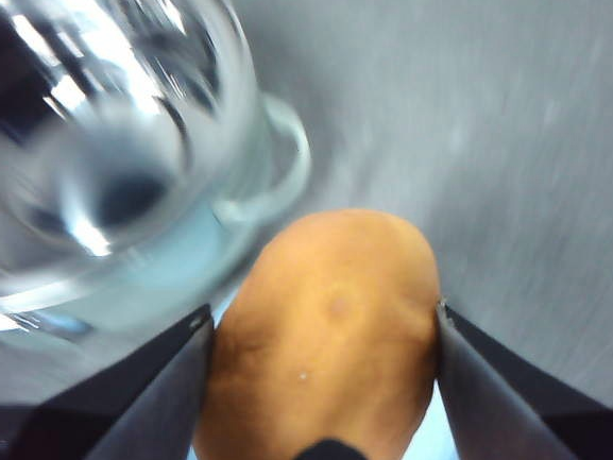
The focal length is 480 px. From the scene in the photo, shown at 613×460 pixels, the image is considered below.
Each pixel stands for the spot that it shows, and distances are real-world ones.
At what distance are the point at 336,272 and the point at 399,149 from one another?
11.94 inches

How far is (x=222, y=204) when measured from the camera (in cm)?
25.2

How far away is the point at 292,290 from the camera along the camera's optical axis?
11.1 cm

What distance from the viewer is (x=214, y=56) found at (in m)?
0.28

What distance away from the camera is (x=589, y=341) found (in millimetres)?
352

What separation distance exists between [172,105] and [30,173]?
11.1cm

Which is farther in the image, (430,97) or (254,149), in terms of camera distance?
(430,97)

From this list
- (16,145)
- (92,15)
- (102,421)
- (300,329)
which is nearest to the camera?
(102,421)

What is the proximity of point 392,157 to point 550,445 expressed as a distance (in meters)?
0.33

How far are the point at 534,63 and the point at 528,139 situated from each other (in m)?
0.08

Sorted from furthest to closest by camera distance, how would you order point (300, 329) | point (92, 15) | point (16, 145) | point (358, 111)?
point (358, 111)
point (16, 145)
point (92, 15)
point (300, 329)

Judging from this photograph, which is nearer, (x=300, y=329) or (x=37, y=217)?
(x=300, y=329)

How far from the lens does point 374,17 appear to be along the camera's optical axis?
43.4 cm

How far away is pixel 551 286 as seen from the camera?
1.193ft

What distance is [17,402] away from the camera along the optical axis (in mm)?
337

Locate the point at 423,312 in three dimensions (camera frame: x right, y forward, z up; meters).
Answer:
(0.029, 0.119, -0.021)

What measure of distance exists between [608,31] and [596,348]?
0.29 meters

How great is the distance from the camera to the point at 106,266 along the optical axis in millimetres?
229

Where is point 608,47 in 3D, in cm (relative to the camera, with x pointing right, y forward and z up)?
(27.3, 42.4, 16.6)

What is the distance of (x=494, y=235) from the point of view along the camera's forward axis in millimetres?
375

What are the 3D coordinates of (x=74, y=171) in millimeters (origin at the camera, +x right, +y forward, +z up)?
(-169, 357, 43)

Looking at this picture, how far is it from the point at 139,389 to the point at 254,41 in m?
0.39

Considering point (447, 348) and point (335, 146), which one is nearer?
point (447, 348)
